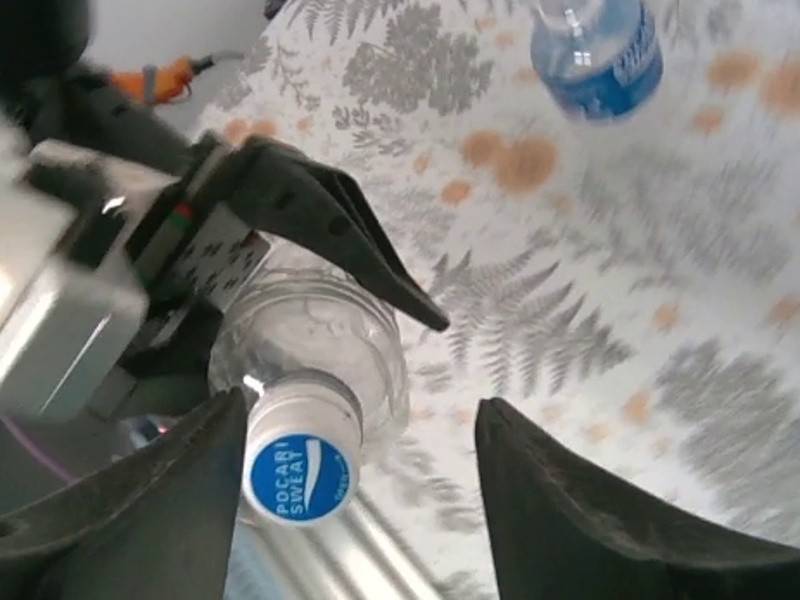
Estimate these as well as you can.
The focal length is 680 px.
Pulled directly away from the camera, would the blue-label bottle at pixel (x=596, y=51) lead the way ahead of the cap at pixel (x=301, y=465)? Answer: yes
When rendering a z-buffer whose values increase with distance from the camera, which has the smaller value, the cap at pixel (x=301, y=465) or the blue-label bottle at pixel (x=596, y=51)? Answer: the cap
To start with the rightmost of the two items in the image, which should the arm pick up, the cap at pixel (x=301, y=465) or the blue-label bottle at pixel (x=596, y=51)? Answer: the blue-label bottle
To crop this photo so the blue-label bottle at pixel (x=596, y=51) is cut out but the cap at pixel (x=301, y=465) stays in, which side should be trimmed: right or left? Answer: right
